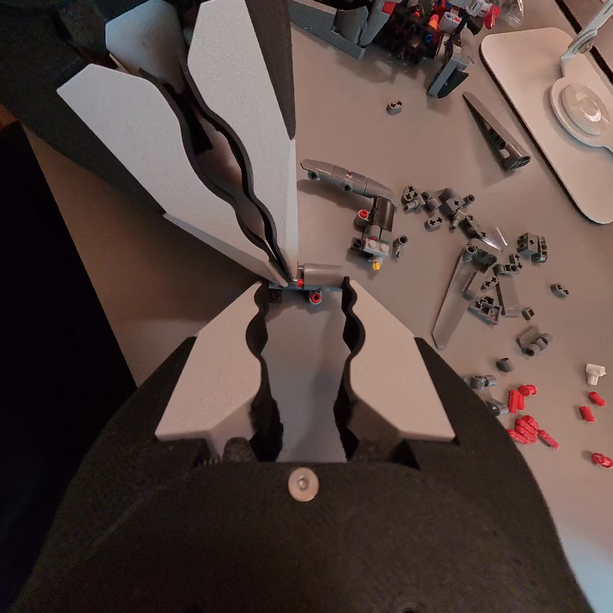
[request] What distance is point (557, 505) from the camera at in cm?
[reply] 17.0 cm
[request] hey which is further back, point (166, 43) or point (531, 272)
[reply] Point (531, 272)
[request] I'd like the distance from the camera to point (320, 360). Give it in cm.
[reply] 15.5 cm
[request] Need the farther of point (601, 79) and point (225, 390) from the camera.
[reply] Point (601, 79)
[request] Is point (448, 509) nearer than 3.3 cm to the camera or not?
[reply] Nope
